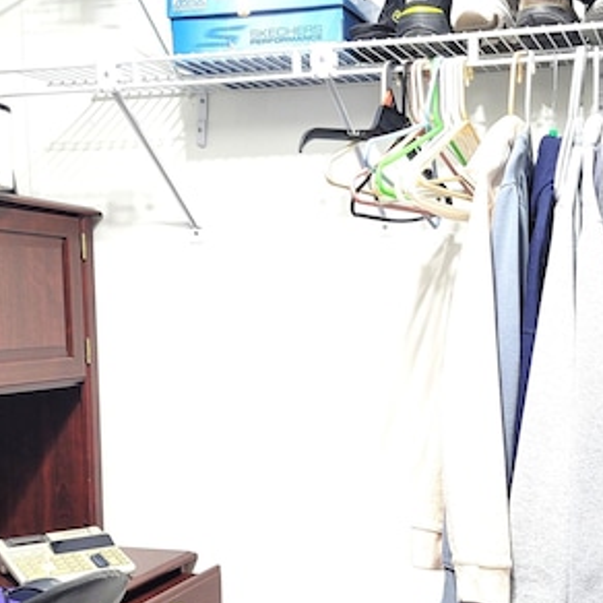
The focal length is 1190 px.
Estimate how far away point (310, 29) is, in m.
1.817
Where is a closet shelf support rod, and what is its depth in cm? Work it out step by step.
Pixel: (155, 157)
Edges: (114, 89), (197, 232)
Apparent size = sqrt((197 - 114)^2 + (232 - 89)^2) = 165 px
Physical size: about 26.2 cm
Distance = focal length * physical size / apparent size = 1190 * 26.2 / 165 = 189.0 cm
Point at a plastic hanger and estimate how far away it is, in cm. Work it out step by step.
Pixel: (374, 129)
Edges: (300, 145), (397, 104)
Apparent size = sqrt((397 - 300)^2 + (145 - 104)^2) = 105 px
Physical size: about 15.3 cm
Distance = focal length * physical size / apparent size = 1190 * 15.3 / 105 = 173.4 cm
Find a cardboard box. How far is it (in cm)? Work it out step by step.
Pixel: (265, 13)
Edges: (172, 21), (376, 7)
Apparent size = sqrt((376 - 172)^2 + (21 - 7)^2) = 204 px
Physical size: about 31.7 cm
Distance = focal length * physical size / apparent size = 1190 * 31.7 / 204 = 184.9 cm
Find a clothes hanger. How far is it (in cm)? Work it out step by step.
Pixel: (447, 151)
Edges: (438, 215), (459, 58)
Apparent size = sqrt((459 - 438)^2 + (215 - 58)^2) = 158 px
Physical size: about 22.1 cm
Distance = focal length * physical size / apparent size = 1190 * 22.1 / 158 = 166.4 cm
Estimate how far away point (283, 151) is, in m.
2.043
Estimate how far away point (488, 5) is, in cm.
168.8
